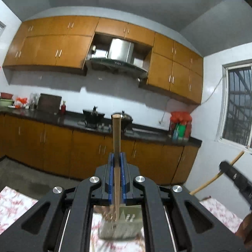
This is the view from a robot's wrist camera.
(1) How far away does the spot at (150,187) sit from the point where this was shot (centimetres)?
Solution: 7.0 cm
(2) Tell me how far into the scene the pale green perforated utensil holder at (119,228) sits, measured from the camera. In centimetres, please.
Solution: 24.7 cm
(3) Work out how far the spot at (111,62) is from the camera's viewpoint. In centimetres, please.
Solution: 136.3 cm
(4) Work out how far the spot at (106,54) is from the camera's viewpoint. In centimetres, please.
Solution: 171.3 cm
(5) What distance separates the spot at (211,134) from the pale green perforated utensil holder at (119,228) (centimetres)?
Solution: 187.7 cm
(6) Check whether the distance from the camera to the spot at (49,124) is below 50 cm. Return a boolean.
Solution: false
